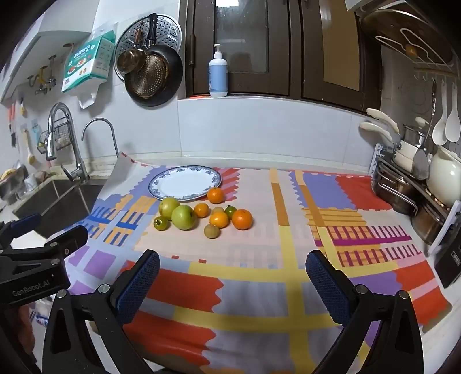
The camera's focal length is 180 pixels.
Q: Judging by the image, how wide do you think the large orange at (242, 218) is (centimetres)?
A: 4.1 centimeters
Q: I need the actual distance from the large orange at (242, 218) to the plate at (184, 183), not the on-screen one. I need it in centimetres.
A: 25.3 centimeters
